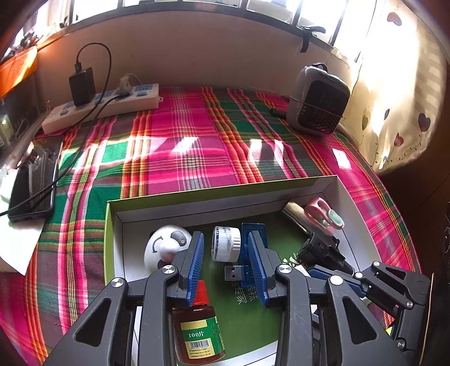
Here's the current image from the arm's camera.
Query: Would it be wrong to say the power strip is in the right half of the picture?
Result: yes
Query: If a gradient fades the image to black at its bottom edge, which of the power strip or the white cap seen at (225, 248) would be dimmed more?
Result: the white cap
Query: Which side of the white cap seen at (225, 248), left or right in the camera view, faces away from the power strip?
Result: right
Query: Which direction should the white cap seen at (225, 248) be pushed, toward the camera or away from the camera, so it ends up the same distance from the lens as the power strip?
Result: away from the camera
